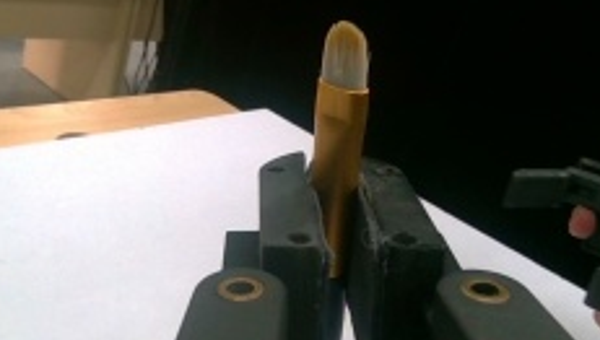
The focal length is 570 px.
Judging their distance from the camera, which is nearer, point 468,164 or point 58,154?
point 58,154

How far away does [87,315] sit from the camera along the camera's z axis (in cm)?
30.2

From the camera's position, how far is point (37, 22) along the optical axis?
5.476ft

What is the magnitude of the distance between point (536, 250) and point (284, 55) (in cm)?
74.0

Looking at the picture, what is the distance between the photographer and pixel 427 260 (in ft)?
0.26

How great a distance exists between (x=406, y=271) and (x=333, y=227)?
22 mm

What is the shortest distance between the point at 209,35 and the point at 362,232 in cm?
153.0

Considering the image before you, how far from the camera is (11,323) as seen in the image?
280mm

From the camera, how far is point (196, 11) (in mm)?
1542

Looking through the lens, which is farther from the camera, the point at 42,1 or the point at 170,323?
the point at 42,1

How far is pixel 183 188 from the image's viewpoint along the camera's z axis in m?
0.46

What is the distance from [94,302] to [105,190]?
0.12 metres

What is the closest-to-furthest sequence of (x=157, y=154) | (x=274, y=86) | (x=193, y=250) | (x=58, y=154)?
(x=193, y=250) < (x=58, y=154) < (x=157, y=154) < (x=274, y=86)

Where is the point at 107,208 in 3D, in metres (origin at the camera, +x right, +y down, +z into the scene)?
(-0.139, 0.028, 0.399)

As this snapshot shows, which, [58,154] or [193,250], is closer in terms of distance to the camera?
[193,250]

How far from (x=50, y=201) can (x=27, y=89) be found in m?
1.95

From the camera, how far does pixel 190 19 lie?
154.4cm

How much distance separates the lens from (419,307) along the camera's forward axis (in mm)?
81

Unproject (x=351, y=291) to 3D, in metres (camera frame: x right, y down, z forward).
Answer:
(0.009, 0.021, 0.097)

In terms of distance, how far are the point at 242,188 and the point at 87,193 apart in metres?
0.14

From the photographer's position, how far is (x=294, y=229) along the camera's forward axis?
0.09 metres

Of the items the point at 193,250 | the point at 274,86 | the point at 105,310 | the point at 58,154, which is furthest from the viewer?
the point at 274,86

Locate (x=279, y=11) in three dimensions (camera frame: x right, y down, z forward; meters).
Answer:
(-0.055, -0.394, 1.425)
